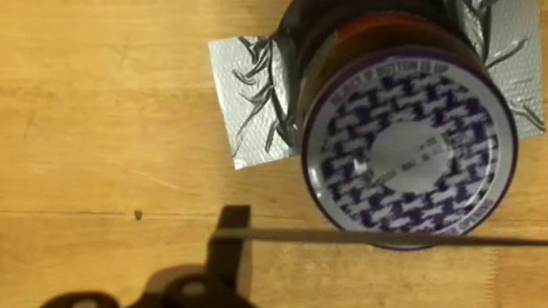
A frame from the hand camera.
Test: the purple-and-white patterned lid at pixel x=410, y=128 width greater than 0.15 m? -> no
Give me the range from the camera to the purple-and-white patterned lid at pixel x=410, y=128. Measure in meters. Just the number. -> 0.177
